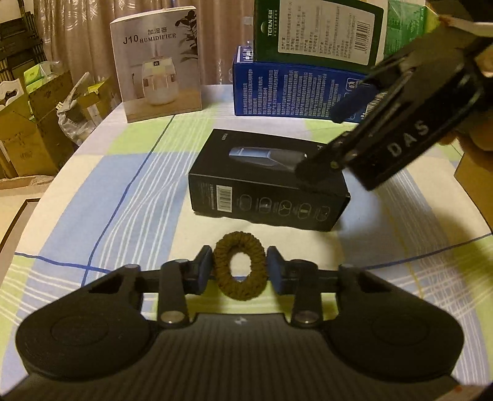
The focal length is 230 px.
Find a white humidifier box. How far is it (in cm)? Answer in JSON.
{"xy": [158, 62], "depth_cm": 29.4}
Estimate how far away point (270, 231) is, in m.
0.19
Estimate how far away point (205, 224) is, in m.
0.20
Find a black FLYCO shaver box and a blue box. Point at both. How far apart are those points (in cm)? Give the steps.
Black FLYCO shaver box: at (267, 180), depth ≈ 17.4 cm
Blue box: at (295, 89), depth ≈ 32.3 cm
Offset across the image ≈ 16.5 cm
Depth offset = 32.3 − 17.4 = 14.9 cm
Total distance = √(offset across the image² + depth offset²) = √(16.5² + 14.9²) = 22.2 cm
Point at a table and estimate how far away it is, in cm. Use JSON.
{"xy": [77, 191], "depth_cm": 22.8}
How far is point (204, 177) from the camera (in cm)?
17.7
